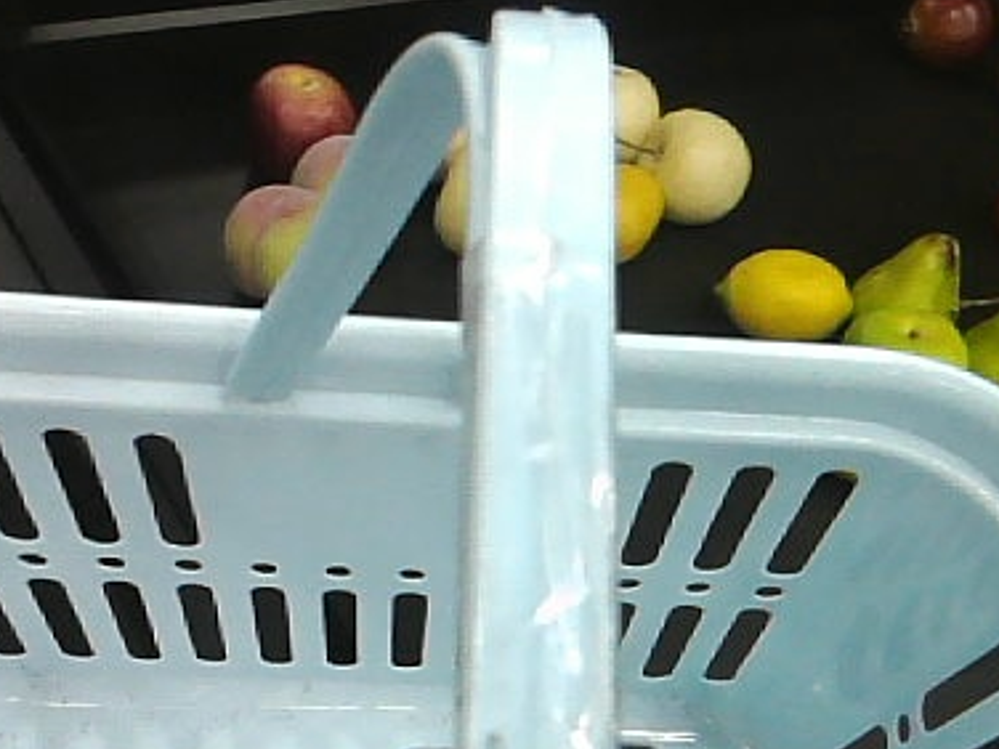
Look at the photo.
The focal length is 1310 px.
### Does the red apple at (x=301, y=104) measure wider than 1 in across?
Yes.

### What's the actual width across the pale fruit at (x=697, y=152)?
2.7 in

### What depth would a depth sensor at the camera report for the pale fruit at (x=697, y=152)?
About 37.2 in from the camera.

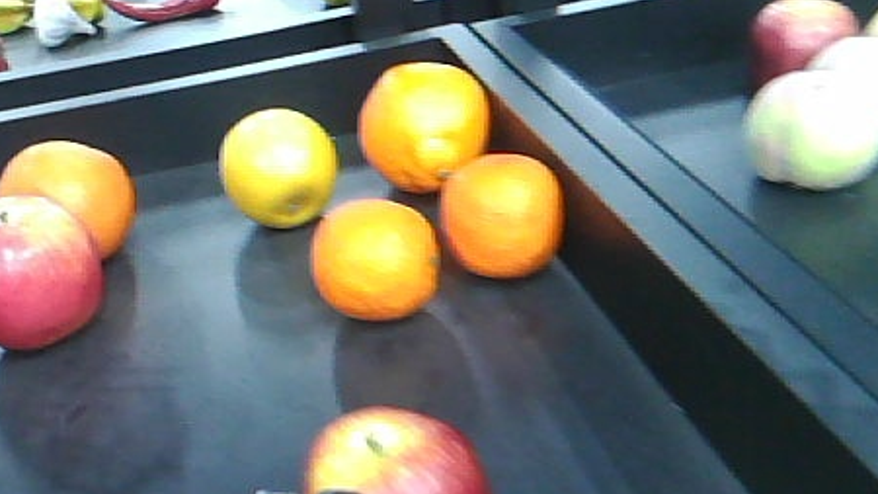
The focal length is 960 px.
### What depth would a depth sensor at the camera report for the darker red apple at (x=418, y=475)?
About 14.3 in from the camera.

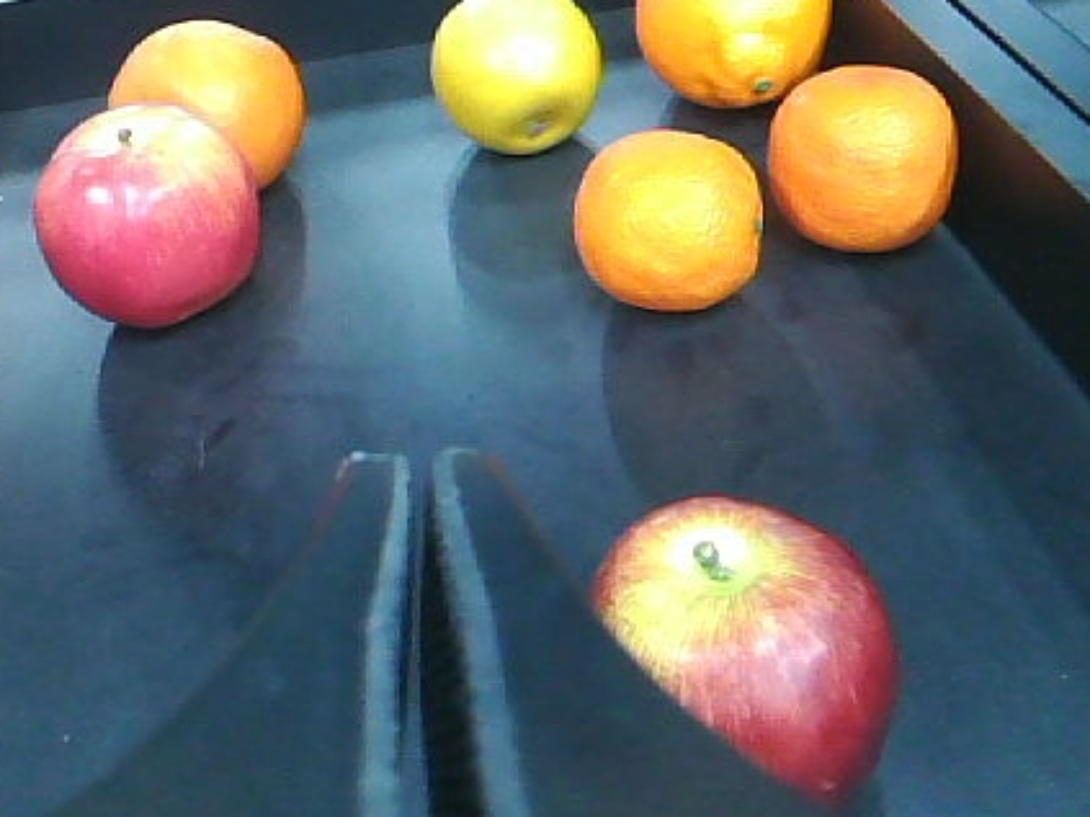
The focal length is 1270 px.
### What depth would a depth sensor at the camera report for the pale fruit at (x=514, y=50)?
About 23.6 in from the camera.

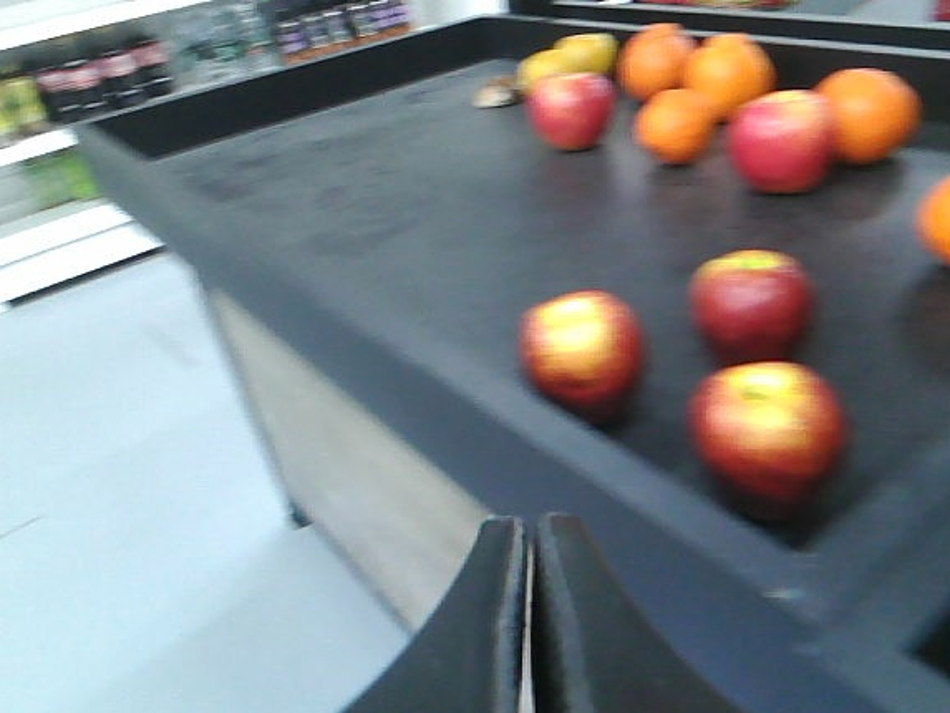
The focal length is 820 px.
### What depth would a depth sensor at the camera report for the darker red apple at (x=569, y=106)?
About 37.6 in from the camera.

